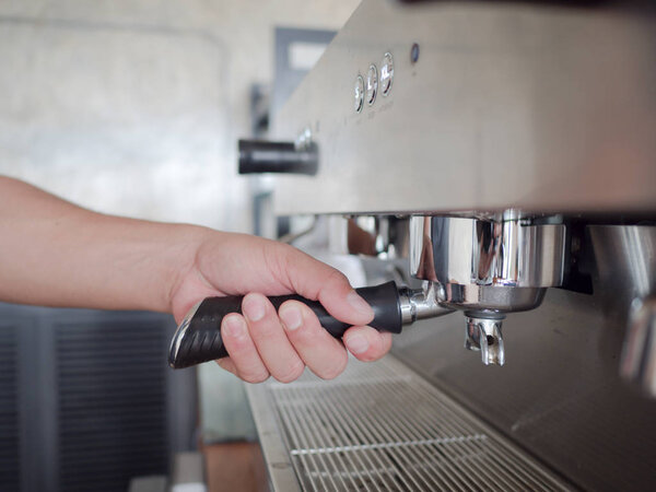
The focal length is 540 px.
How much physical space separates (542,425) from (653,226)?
23 centimetres

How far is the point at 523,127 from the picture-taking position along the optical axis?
210 mm

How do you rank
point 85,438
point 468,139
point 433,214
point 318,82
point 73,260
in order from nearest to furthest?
point 468,139 → point 433,214 → point 318,82 → point 73,260 → point 85,438

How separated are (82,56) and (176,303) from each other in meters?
1.49

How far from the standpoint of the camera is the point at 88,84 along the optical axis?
181cm

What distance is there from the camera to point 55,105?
1.79 m

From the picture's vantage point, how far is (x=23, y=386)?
164cm

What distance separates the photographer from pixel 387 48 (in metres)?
0.34

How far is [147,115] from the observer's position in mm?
1853

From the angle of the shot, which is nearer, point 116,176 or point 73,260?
point 73,260

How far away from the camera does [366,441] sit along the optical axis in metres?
0.55

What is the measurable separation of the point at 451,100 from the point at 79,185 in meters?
1.81

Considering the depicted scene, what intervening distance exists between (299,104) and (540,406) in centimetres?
41

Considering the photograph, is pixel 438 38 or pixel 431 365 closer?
pixel 438 38

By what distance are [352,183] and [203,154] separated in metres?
1.57

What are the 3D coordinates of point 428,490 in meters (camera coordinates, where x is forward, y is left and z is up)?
(0.44, -0.08, -0.20)

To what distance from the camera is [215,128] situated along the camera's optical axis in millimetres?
1897

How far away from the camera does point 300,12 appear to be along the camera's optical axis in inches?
75.0

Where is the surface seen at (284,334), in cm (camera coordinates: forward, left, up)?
(46, 4, -7)

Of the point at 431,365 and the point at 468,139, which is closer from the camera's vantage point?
the point at 468,139

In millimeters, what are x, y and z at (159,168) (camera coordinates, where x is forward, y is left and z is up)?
(1879, 586, 267)

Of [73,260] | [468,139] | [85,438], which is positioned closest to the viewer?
[468,139]

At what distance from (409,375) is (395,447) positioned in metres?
0.24
